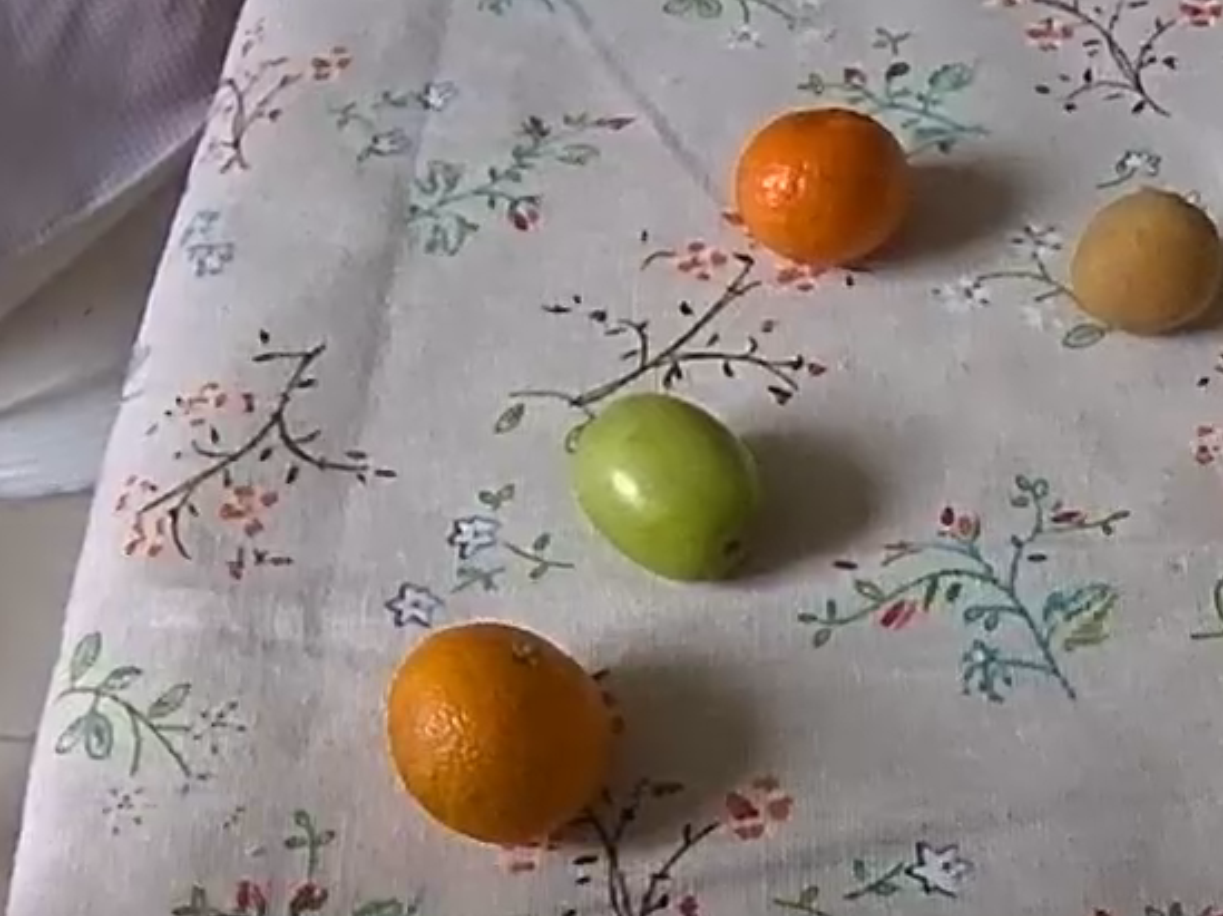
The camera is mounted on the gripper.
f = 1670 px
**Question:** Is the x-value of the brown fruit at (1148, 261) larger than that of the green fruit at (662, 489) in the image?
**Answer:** Yes.

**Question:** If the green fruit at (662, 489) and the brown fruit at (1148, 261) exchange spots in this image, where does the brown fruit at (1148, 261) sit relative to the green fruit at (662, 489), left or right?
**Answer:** Left.

